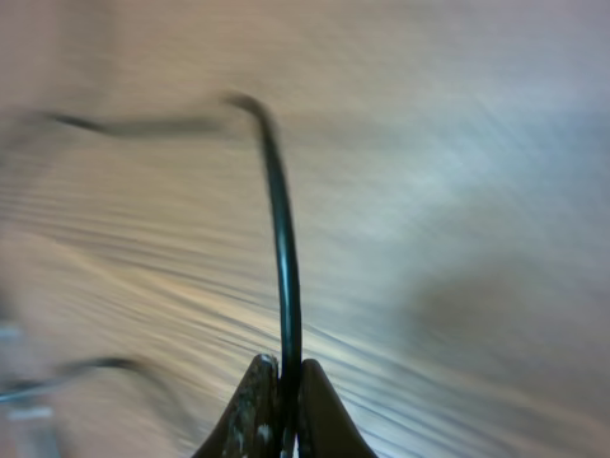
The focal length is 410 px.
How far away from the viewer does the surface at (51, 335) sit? 28.1 centimeters
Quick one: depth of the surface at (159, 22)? 24.7 centimeters
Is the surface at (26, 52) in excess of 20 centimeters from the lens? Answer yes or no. yes
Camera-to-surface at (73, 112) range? 27.3 centimeters
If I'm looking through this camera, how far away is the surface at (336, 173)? 20.6 centimeters
